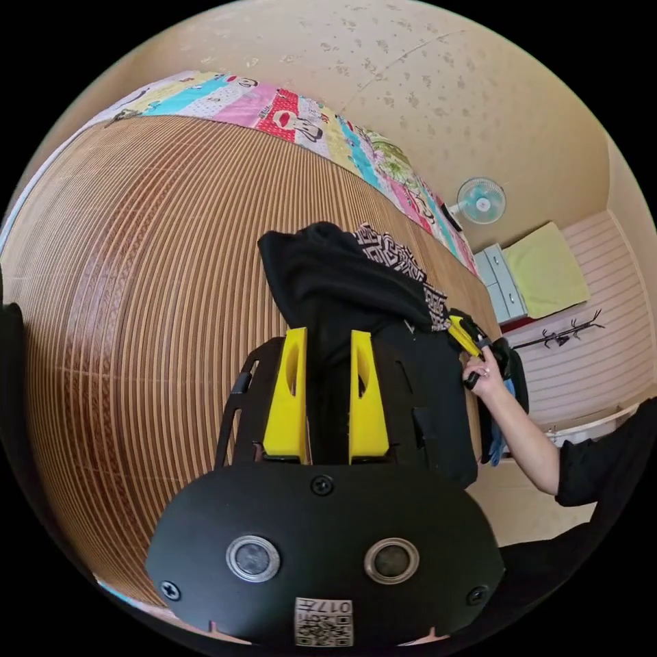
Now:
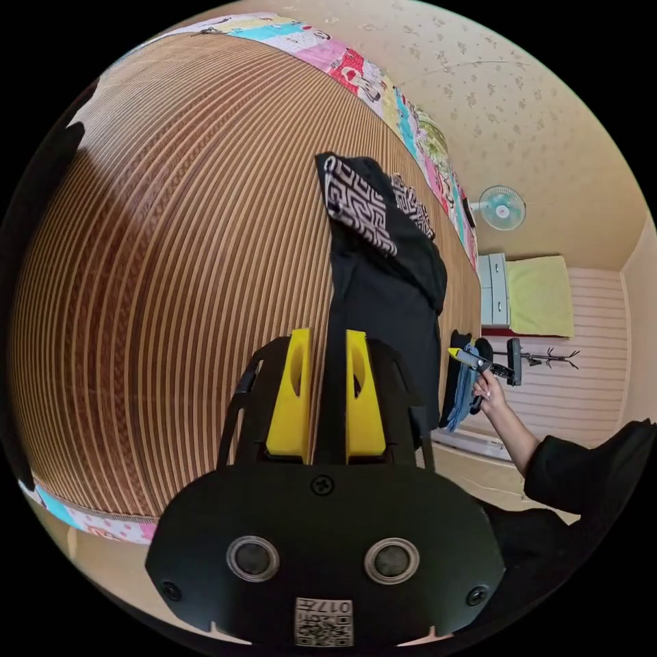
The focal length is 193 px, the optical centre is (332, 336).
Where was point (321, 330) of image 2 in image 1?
hidden
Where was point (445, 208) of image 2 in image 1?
[426, 228]
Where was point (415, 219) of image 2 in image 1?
[399, 269]
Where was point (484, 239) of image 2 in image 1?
[474, 237]
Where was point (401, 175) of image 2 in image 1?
[369, 223]
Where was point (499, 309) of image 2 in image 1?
[512, 301]
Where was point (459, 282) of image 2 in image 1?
[465, 302]
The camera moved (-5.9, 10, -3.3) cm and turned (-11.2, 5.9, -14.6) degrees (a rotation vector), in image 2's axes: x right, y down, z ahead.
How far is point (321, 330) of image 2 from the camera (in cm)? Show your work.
Match in image 1: hidden, so can't triangulate
Depth: about 22.0 cm
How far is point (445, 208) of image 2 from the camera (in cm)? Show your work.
Match in image 1: (426, 228)
Lens distortion: too large to triangulate
Depth: about 65.3 cm
